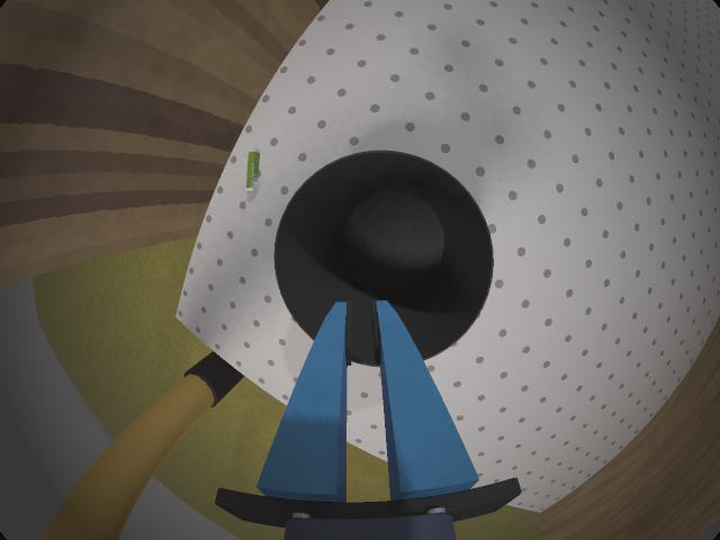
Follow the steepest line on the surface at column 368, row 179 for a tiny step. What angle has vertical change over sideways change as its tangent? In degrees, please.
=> around 80°
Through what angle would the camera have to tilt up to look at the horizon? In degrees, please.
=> around 73°
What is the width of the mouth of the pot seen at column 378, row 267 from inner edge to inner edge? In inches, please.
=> around 6.3 inches
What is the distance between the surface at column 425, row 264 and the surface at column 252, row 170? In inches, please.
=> around 10.0 inches
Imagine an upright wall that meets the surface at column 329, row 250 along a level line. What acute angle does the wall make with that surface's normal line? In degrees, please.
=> around 78°
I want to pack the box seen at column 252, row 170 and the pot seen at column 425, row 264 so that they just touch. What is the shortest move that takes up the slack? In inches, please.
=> around 5.1 inches
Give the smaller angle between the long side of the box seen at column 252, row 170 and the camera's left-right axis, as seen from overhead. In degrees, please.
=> around 86°
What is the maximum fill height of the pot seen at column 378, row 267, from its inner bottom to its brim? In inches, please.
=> around 5.5 inches
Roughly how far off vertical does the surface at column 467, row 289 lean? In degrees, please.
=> around 5°
